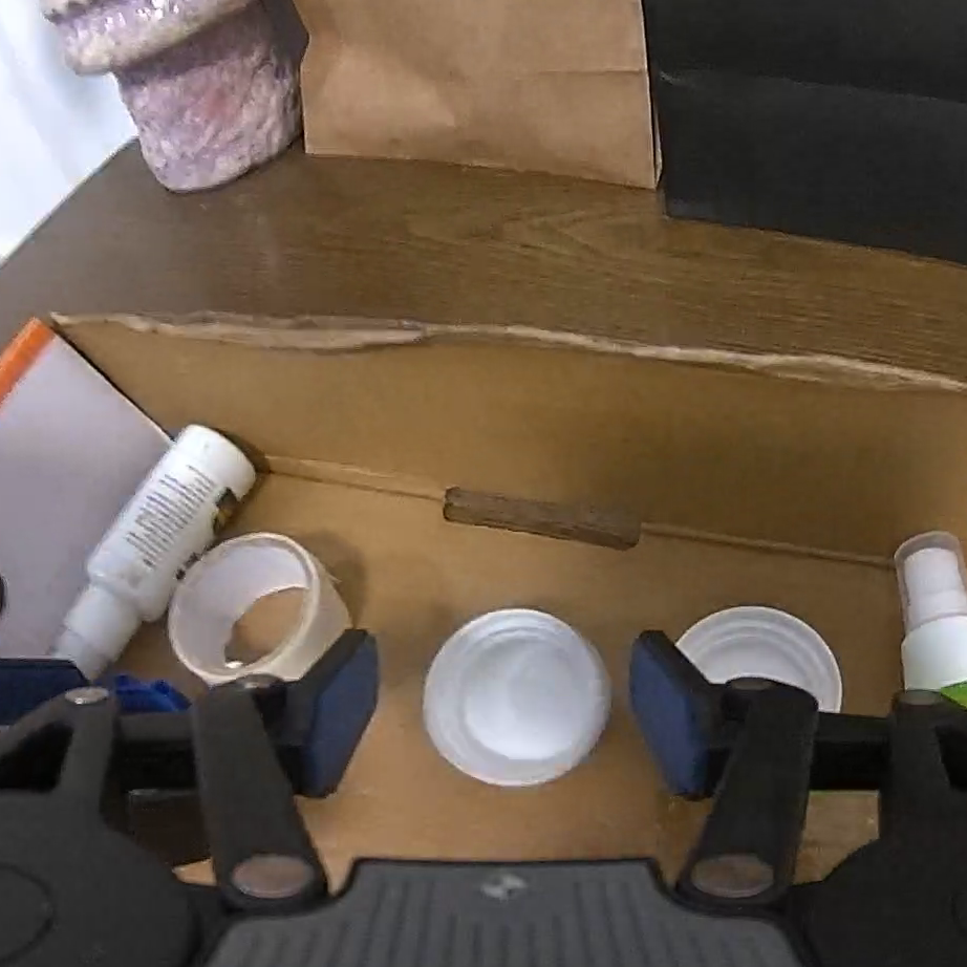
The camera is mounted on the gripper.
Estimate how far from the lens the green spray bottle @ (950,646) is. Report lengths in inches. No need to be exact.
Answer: About 6 in.
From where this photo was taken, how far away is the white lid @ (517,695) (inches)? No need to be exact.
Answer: Somewhere near 7 in.
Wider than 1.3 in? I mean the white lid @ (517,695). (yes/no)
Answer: yes
